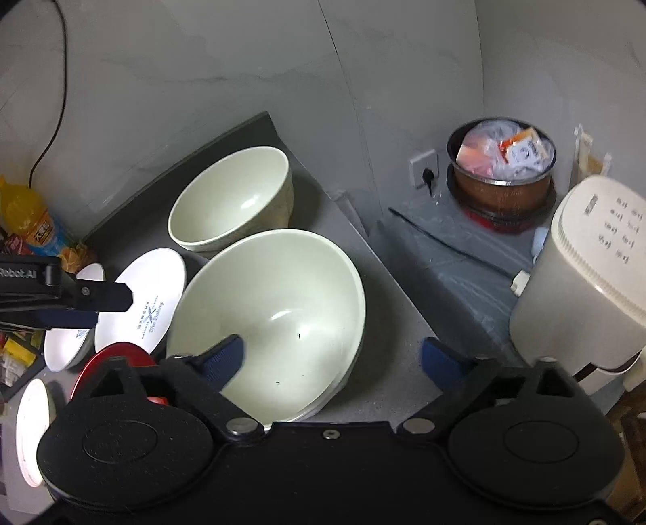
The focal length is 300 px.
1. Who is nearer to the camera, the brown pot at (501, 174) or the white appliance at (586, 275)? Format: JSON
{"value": "white appliance"}
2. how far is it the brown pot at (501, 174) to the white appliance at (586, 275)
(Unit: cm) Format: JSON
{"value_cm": 31.0}
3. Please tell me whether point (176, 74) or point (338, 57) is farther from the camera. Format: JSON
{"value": "point (338, 57)"}
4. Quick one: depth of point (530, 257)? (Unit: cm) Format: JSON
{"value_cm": 48.3}
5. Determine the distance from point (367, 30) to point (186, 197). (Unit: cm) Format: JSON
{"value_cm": 44.8}
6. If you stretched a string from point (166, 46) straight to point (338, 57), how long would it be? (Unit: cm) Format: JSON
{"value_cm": 30.7}
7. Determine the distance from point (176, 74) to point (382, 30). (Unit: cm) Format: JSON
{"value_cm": 38.8}
